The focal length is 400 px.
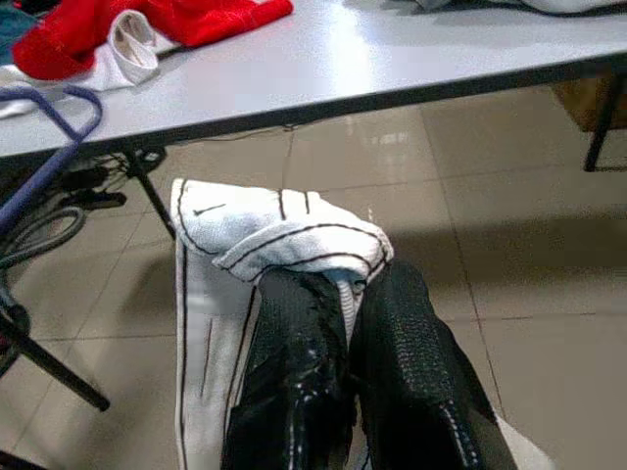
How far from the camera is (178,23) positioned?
454mm

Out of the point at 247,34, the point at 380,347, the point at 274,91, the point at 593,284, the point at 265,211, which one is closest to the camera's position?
the point at 380,347

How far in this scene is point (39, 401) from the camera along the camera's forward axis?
3.065ft

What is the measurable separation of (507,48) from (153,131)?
298 millimetres

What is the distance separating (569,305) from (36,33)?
1.02m

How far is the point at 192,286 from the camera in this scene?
0.349 feet

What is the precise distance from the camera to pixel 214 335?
0.12 meters

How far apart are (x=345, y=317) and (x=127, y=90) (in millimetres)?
421

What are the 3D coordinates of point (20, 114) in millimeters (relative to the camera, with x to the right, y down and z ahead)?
(-314, -126, 421)

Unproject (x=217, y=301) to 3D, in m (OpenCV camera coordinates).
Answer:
(-0.027, 0.020, 0.111)

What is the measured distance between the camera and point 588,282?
0.87 meters

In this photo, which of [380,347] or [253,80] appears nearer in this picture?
[380,347]

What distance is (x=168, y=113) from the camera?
0.35 metres

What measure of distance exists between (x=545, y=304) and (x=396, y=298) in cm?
94.6

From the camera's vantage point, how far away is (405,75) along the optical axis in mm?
308

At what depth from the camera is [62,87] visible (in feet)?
1.41

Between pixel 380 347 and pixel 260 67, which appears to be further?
pixel 260 67

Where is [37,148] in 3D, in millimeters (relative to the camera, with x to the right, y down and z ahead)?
(-245, -73, 348)

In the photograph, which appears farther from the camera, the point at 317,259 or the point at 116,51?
the point at 116,51

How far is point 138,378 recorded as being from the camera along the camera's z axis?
0.92 m

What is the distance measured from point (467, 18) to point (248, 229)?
0.36 metres

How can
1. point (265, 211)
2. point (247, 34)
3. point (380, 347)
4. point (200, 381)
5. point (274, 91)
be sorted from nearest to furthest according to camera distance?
point (380, 347)
point (265, 211)
point (200, 381)
point (274, 91)
point (247, 34)

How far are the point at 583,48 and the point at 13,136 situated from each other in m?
0.50
